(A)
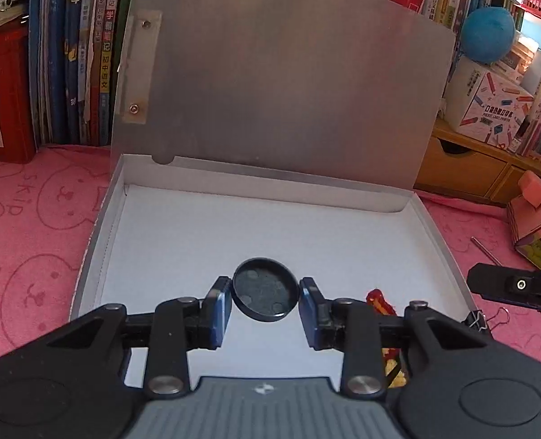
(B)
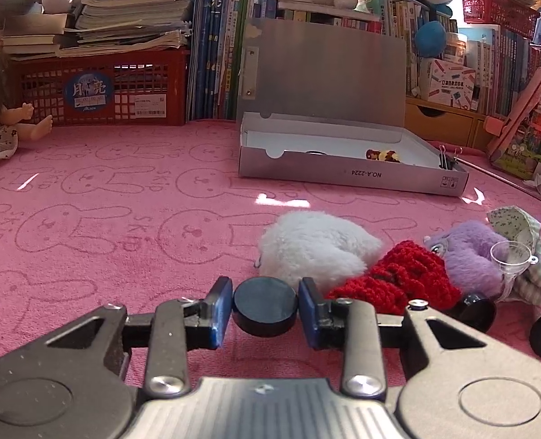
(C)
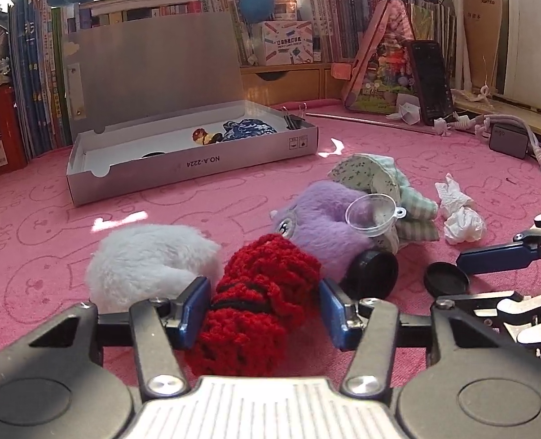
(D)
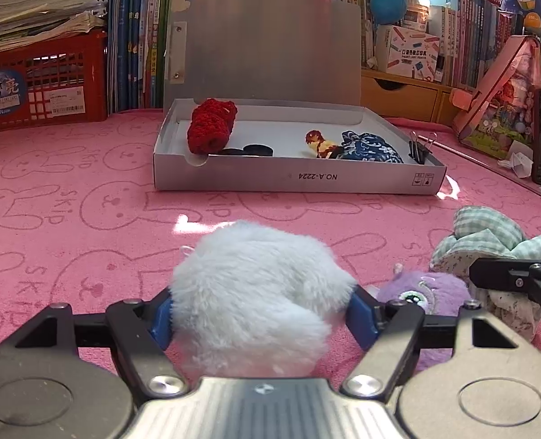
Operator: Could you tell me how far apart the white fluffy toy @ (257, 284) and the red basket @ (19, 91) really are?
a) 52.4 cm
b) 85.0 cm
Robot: a
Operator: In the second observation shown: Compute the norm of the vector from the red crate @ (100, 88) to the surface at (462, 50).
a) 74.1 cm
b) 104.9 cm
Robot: a
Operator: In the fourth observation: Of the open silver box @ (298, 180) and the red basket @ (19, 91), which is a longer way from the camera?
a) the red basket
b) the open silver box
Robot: a
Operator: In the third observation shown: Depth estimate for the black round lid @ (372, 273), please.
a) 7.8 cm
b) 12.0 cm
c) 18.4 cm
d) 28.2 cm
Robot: c
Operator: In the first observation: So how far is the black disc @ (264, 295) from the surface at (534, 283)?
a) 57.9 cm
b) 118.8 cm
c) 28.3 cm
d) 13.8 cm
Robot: d
